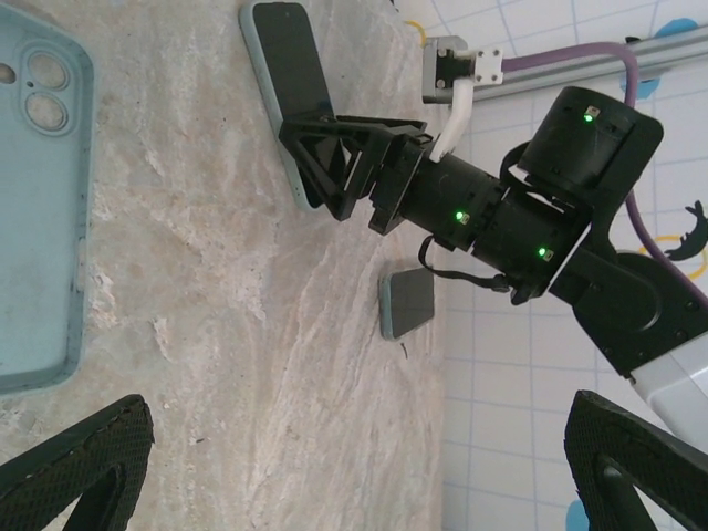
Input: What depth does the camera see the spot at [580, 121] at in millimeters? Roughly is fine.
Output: 256mm, roughly.
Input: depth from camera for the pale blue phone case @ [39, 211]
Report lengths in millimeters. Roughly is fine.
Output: 180mm from the camera.
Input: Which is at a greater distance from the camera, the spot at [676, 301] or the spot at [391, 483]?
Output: Looks like the spot at [391, 483].
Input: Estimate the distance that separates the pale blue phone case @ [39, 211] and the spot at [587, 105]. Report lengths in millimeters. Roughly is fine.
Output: Estimated: 291mm.
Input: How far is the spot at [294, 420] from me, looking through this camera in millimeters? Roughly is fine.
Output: Looks like 330mm.
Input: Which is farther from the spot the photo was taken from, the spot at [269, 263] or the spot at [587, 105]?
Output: The more distant is the spot at [269, 263].
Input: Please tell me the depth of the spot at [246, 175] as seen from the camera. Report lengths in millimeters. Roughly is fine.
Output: Roughly 289mm.
